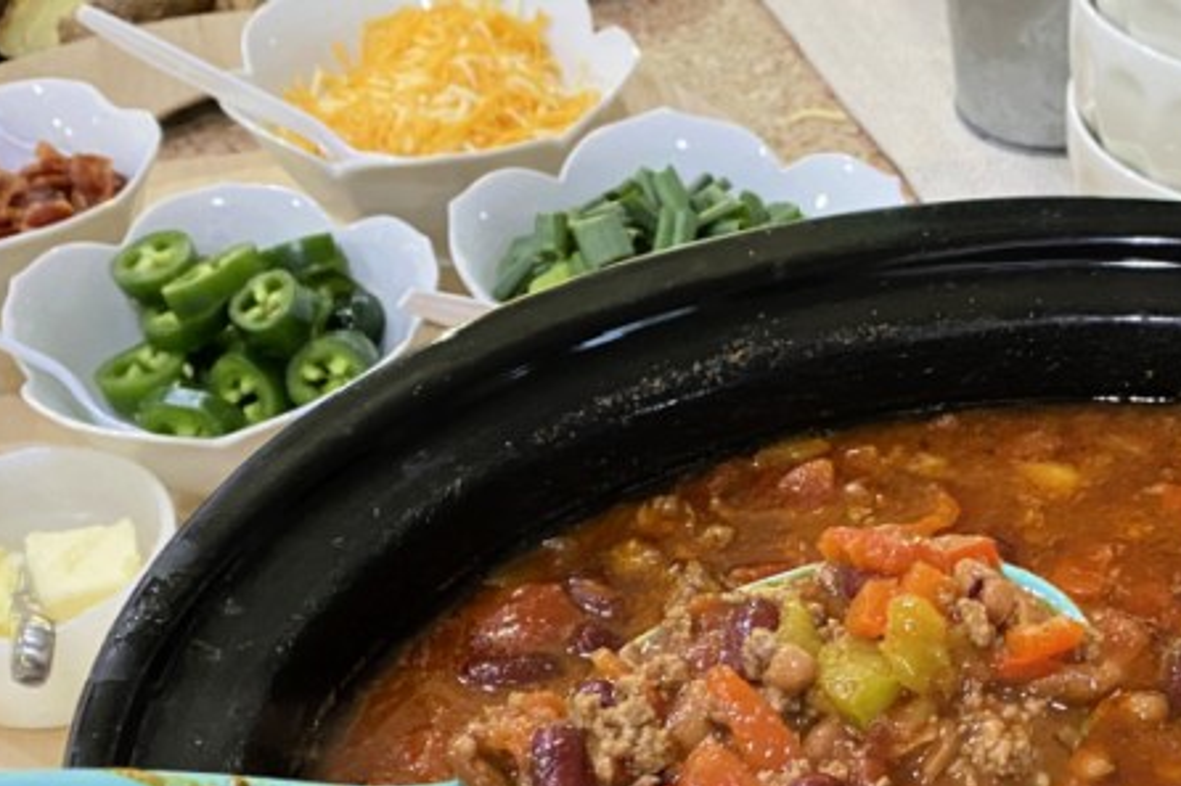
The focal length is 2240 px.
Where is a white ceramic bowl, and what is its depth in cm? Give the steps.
Location: (626, 157)
Edge pixels: (451, 207), (891, 175)
Apparent size = √((891 − 451)² + (207 − 175)²) = 441 px
Real size ≈ 13.4 cm
Depth = focal length × real size ÷ apparent size = 2240 × 13.4 ÷ 441 = 68.1 cm
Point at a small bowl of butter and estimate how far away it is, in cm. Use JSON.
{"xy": [17, 575], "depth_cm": 57.2}
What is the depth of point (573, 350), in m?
0.440
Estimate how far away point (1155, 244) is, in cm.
44.9
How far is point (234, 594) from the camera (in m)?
0.399
